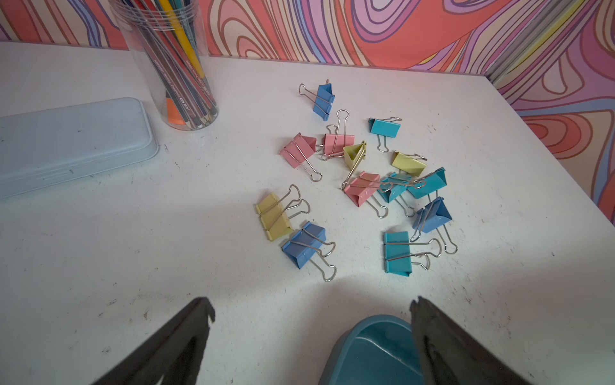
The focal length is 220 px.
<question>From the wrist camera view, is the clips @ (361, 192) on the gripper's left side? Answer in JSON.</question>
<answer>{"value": false}</answer>
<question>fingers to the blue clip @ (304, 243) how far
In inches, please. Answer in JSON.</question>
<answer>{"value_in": 6.8}</answer>
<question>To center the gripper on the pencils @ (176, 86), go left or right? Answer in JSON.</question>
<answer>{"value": "left"}</answer>
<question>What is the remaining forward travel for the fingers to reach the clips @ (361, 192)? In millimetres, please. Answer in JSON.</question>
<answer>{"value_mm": 214}</answer>
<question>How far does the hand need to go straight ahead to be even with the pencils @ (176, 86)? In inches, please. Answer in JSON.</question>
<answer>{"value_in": 9.6}</answer>
